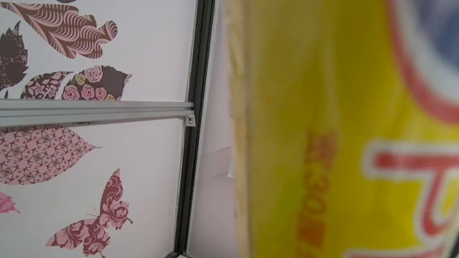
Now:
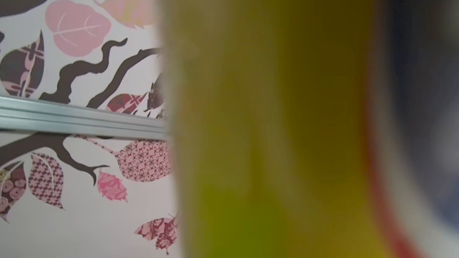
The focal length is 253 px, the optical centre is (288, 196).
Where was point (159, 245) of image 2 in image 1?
[89, 251]
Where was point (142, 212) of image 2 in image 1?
[51, 219]
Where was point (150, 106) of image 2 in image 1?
[4, 83]
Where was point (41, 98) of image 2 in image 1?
out of view
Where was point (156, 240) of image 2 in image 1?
[83, 246]
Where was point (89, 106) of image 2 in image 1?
out of view
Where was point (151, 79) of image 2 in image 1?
out of view
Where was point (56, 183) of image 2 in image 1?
out of view
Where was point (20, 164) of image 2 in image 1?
out of view
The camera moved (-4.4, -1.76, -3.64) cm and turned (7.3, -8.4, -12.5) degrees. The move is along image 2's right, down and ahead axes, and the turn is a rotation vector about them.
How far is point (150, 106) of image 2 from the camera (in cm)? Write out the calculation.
Match in image 1: (4, 83)
Lens distortion: small, but non-square pixels can throw off triangulation
Depth by eye ≈ 41.0 cm
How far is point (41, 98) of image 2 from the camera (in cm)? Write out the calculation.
Match in image 1: out of view, so can't triangulate
Depth by eye ≈ 29.0 cm
